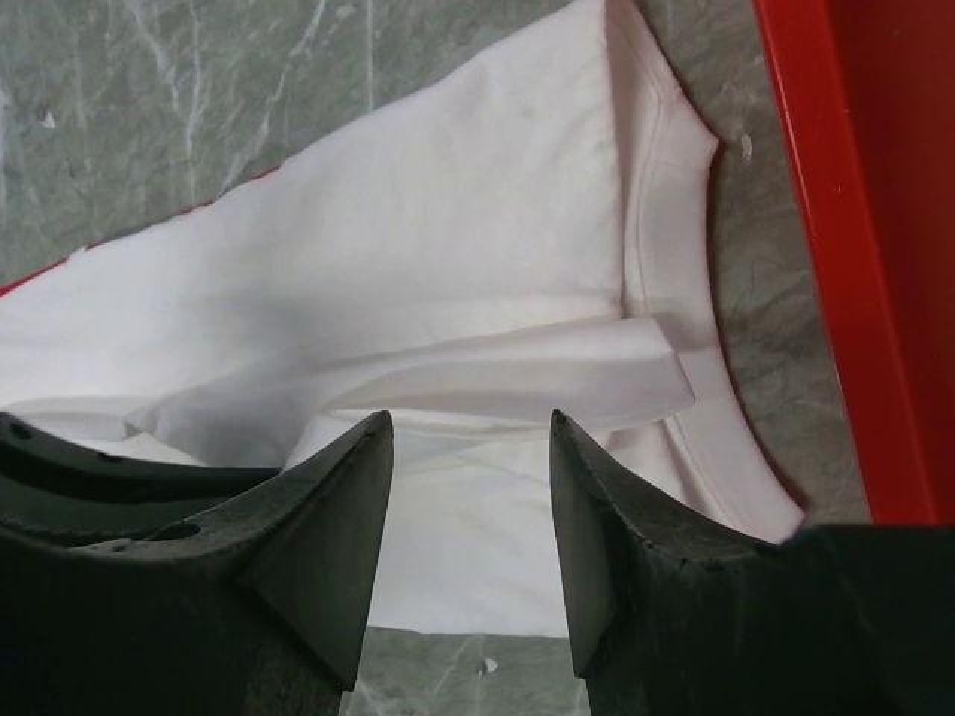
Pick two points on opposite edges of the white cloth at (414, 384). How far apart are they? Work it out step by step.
Physical span ≈ 24.2 cm
Edge pixels: (298, 155), (540, 634)
Apparent span = √((540 - 298)² + (634 - 155)²) = 537 px
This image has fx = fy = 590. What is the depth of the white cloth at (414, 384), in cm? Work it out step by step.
Depth = focal length × physical span / apparent span = 590 × 24.2 / 537 = 26.6 cm
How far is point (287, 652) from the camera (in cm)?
7.5
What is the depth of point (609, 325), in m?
0.228
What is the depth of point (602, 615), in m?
0.077
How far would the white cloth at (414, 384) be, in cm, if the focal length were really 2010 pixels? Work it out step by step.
Depth = focal length × physical span / apparent span = 2010 × 24.2 / 537 = 90.6 cm
